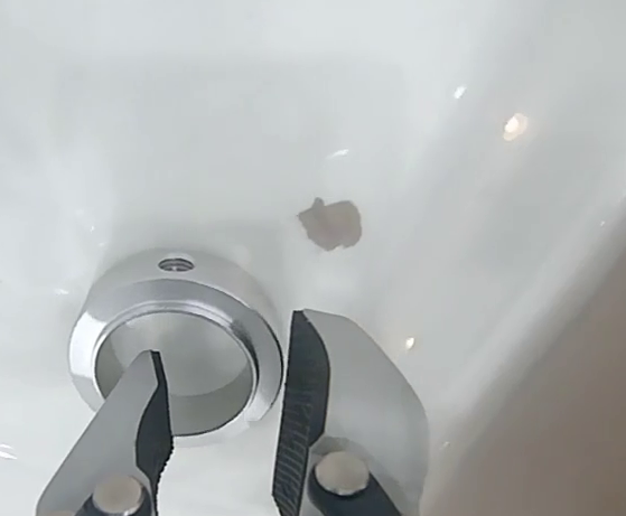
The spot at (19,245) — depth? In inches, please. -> 5.3 inches
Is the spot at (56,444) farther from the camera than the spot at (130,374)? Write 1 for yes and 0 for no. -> 1
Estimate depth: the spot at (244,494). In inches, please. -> 6.9 inches
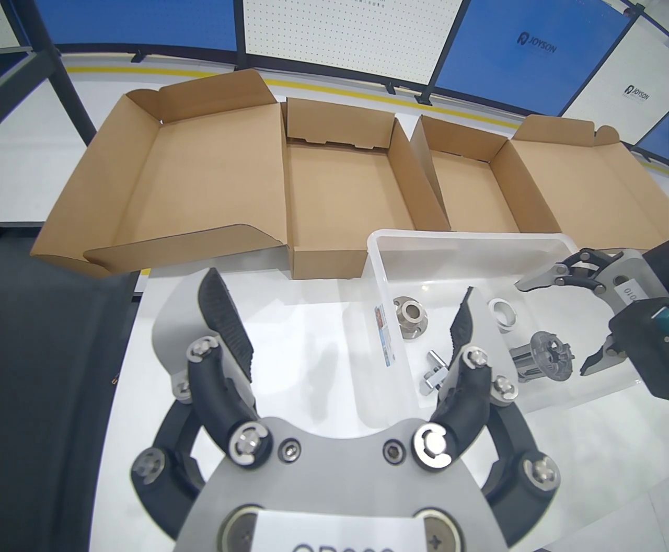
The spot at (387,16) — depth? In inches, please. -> 60.6 inches
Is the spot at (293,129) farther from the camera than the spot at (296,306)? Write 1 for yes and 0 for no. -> 1
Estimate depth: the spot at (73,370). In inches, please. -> 16.2 inches
